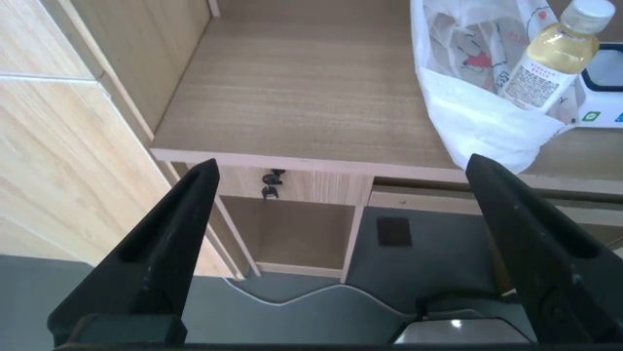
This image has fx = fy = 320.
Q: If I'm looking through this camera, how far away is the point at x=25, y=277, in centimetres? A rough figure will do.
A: 106cm
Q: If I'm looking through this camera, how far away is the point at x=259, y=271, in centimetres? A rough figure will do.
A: 101cm
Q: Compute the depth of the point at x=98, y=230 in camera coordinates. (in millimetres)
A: 729mm
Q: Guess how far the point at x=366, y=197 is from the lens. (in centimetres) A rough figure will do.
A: 52cm
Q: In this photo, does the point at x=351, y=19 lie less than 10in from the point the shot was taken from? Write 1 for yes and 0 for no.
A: 0
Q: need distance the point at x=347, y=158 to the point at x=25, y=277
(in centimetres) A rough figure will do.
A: 122cm
